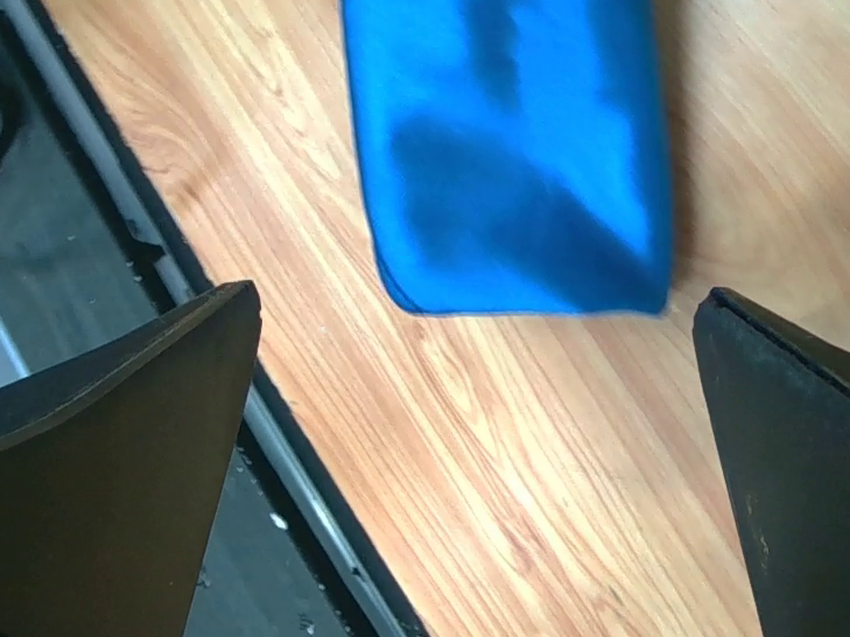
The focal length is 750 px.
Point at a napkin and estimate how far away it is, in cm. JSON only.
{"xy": [501, 61], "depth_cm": 16.0}
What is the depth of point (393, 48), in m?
0.168
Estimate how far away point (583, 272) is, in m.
0.167
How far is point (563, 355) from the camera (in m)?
0.200
